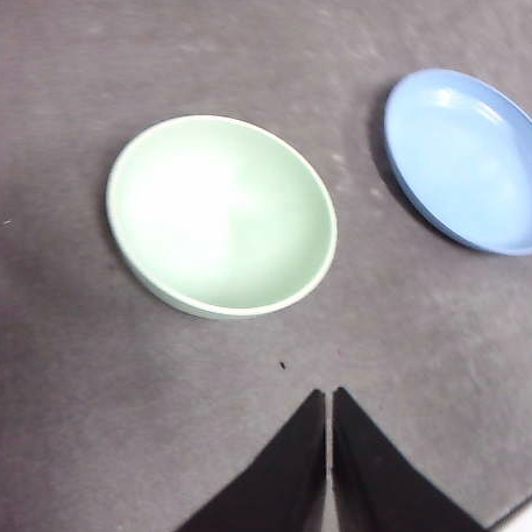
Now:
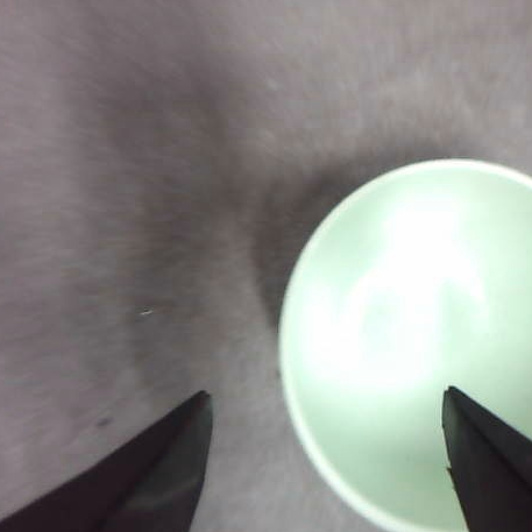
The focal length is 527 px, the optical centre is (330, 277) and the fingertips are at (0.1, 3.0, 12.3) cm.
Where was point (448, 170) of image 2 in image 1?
[225, 124]
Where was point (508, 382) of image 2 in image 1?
[271, 260]
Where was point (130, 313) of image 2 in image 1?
out of view
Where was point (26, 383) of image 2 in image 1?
out of view
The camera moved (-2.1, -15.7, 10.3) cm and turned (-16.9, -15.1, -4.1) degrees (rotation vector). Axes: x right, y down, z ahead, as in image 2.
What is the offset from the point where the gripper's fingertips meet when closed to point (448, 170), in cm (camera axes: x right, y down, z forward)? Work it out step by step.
Match in image 1: (225, 124)
Lens distortion: small
With the camera's turn undone = (225, 124) rotated by (16.9, 15.1, 4.1) degrees = (380, -66)
Shift in y = -66 - 170 = -236 px
Pixels from centre = -66 - 277 = -343 px
Depth = (focal length · move down - pixels from centre · move ahead) / shift = (527 · (-15.7) - (-343) · 10.3) / (-236) = (-8273.9 - (-3532.9)) / (-236) = -4741 / (-236) = 20.1 cm
Right of the camera = (x - centre x) · depth / focal length = (448 - 330) · 20.1 / 527 = 4.5 cm
Down from the camera = (y - centre y) · depth / focal length = (170 - 277) · 20.1 / 527 = -4.1 cm
Offset = (right, down, depth) - fingertips = (4.5, -4.1, 20.1) - (0.1, 3.0, 12.3) = (4.4, -7.1, 7.8) cm
Between the fingers? no
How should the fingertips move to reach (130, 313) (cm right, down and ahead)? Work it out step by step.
Match in image 1: out of view, so can't triangulate
Estimated depth ≈ 22.9 cm
Right of the camera = (x - centre x) · depth / focal length = (130 - 330) · 22.9 / 527 = -8.7 cm
Down from the camera = (y - centre y) · depth / focal length = (313 - 277) · 22.9 / 527 = 1.6 cm
Offset = (right, down, depth) - fingertips = (-8.7, 1.6, 22.9) - (0.1, 3.0, 12.3) = (-8.8, -1.4, 10.6) cm
Between the fingers? no
